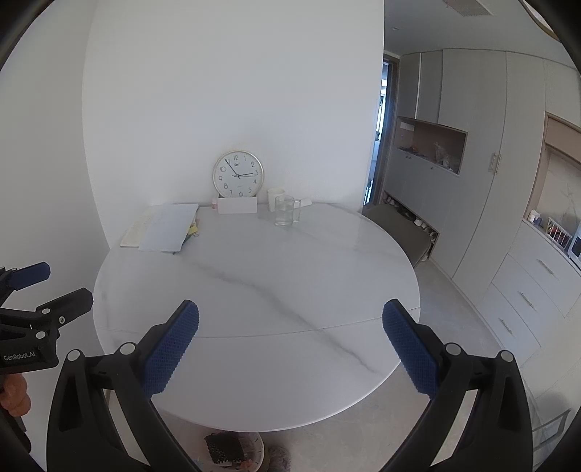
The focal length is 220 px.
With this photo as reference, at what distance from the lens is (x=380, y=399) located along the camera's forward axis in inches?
37.39

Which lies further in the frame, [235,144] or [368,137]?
[368,137]

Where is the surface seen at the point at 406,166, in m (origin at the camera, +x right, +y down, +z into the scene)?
(1.457, -0.911, 2.410)

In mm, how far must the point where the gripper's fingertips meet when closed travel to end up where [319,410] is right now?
394

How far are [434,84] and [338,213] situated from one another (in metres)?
2.057

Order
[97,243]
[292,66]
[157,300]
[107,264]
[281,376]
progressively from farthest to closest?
1. [97,243]
2. [292,66]
3. [107,264]
4. [157,300]
5. [281,376]

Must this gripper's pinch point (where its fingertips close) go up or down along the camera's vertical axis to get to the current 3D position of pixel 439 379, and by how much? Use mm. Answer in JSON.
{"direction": "down", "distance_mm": 17}

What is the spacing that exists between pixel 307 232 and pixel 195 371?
2.322 ft

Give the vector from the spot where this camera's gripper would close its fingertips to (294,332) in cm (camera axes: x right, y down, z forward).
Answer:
(1.2, 20.0, 40.7)

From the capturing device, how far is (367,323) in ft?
1.845

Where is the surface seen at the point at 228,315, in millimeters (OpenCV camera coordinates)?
(-164, 205, 565)

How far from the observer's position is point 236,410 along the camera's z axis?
348 millimetres

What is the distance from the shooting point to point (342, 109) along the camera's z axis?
1.003 m

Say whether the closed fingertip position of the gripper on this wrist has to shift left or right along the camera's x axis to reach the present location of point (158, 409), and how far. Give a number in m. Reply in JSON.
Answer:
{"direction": "left", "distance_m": 0.279}

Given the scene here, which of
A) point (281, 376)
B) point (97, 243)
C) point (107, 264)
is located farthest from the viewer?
point (97, 243)

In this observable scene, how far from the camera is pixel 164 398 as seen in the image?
33.5 centimetres

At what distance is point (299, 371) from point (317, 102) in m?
1.120

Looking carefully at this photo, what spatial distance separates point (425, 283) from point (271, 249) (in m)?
1.689

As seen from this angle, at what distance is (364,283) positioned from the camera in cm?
70.5

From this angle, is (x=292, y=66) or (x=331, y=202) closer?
(x=292, y=66)

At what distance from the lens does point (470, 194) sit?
1.507m

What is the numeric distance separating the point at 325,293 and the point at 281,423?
15.87 inches

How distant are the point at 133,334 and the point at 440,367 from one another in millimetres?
655

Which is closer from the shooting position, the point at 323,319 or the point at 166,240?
the point at 323,319

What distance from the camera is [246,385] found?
401 millimetres

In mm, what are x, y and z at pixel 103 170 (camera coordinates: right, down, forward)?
(-1040, -385, 886)

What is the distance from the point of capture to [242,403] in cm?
36.4
